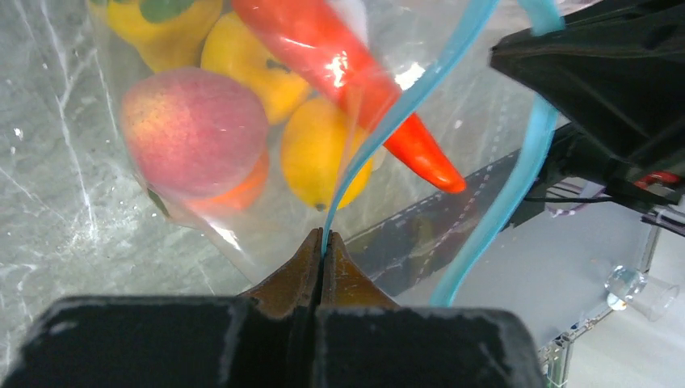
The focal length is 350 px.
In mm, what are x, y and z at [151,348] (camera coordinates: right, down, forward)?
(-17, 14, 31)

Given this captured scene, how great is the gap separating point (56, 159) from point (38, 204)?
37 millimetres

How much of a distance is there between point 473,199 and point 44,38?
0.445 m

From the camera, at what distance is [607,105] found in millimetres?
143

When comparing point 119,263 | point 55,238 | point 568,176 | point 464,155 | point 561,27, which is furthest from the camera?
point 568,176

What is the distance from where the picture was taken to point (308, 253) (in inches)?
4.42

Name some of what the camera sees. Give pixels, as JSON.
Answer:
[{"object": "teal-blue zipper", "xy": [405, 106]}]

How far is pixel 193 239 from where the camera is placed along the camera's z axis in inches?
12.46

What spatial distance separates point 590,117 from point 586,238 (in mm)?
591

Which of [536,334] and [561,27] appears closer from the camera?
[561,27]

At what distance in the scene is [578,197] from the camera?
55.1cm

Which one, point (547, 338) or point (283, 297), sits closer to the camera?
point (283, 297)

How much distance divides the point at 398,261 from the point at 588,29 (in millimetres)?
338

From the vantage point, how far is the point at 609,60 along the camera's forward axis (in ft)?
0.433

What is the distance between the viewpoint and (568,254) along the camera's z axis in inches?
24.59

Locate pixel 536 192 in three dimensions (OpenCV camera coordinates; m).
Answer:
(0.281, -0.005, 0.500)

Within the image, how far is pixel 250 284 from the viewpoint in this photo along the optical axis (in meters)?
0.360

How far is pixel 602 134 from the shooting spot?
156 mm
